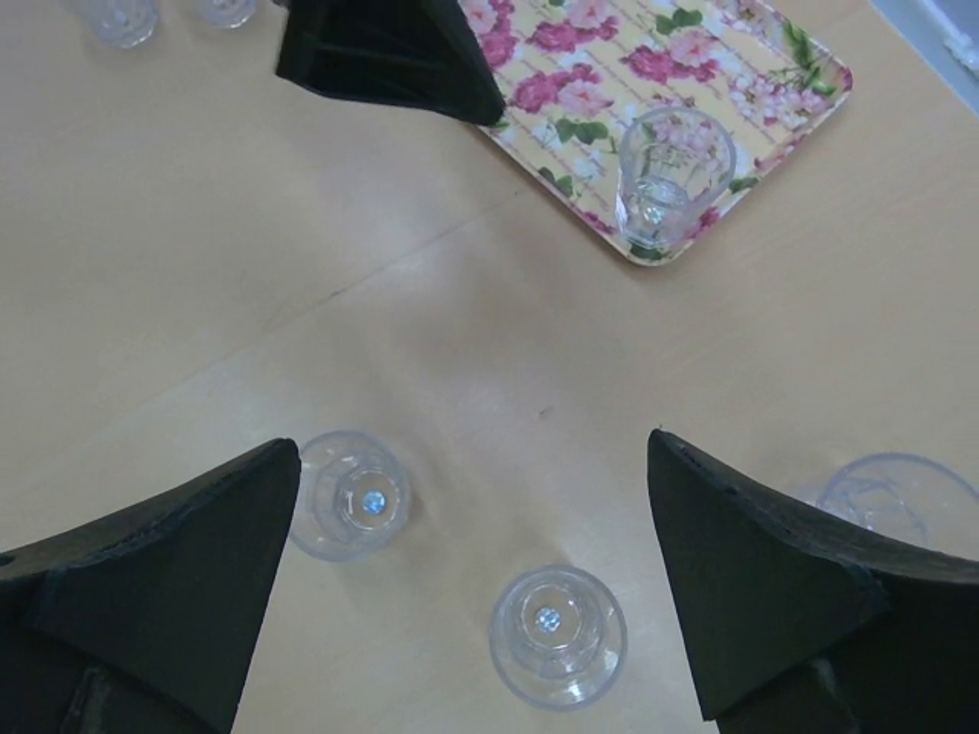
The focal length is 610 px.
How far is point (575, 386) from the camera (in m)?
0.38
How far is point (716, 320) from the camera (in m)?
0.39
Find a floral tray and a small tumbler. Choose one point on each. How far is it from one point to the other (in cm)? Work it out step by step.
Floral tray: at (578, 64), depth ≈ 43.2 cm
Small tumbler: at (678, 153), depth ≈ 41.2 cm
Offset in the image plane ≈ 9.6 cm
Depth offset = 43.2 - 41.2 = 2.0 cm
Straight-line distance = √(offset in the image plane² + depth offset²) = √(9.6² + 2.0²) = 9.8 cm
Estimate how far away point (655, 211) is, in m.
0.40
